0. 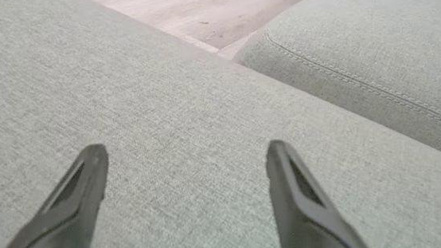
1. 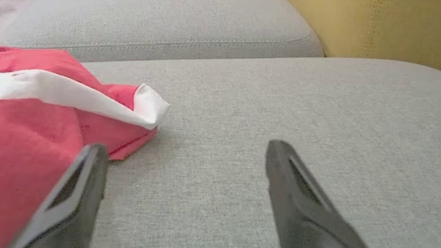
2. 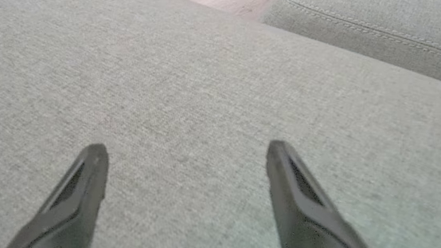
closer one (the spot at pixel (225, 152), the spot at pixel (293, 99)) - The spot at pixel (225, 152)
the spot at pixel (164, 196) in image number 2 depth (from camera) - 13 cm
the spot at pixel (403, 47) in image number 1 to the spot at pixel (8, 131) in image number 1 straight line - 59 cm
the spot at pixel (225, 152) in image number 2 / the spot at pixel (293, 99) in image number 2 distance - 6 cm
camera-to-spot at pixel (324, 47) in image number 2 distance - 28 cm
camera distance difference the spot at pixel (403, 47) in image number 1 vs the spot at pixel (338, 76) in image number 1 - 18 cm
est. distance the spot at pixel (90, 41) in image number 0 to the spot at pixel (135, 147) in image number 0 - 11 cm
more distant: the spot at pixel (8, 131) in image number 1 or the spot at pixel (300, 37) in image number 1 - The spot at pixel (300, 37) in image number 1
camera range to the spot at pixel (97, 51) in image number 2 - 21 cm
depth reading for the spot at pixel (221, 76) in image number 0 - 26 cm
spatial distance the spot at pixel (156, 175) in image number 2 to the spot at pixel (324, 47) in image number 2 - 18 cm
